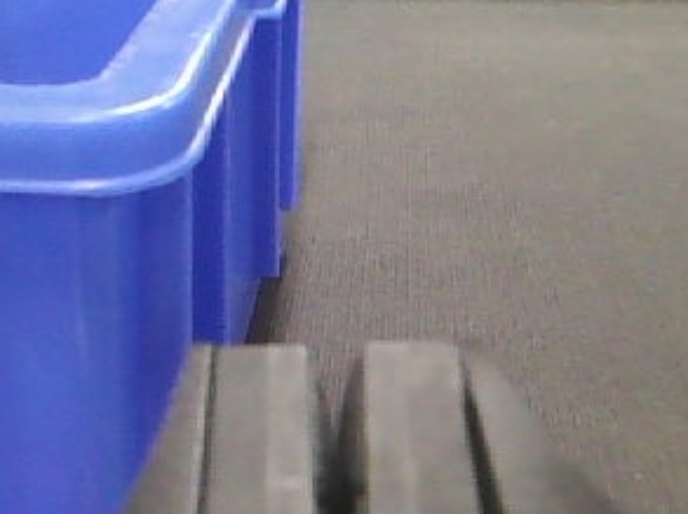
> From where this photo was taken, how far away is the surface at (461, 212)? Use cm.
57.7
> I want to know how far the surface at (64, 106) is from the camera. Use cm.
20.3
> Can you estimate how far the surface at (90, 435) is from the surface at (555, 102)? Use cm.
53.9
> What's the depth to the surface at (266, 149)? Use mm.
404
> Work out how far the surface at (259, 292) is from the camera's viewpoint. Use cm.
50.2
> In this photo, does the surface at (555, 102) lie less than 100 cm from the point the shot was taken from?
Yes
